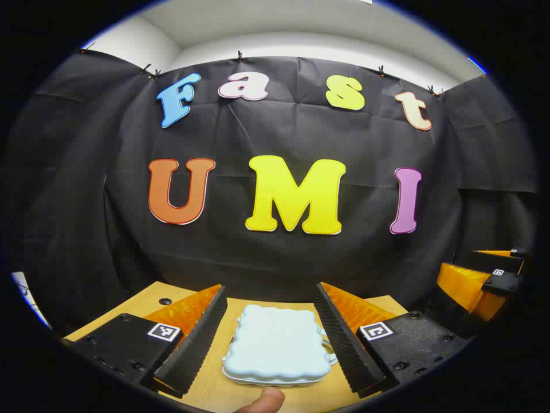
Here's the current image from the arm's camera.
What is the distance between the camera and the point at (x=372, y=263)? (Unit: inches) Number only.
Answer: 24
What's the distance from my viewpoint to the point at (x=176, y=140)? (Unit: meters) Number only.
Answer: 0.61
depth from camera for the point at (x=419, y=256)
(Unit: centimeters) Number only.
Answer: 60
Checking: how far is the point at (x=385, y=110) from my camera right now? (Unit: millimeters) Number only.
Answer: 607
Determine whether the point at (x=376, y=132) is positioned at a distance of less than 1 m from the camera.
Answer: Yes
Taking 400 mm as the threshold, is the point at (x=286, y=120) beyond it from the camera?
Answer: Yes
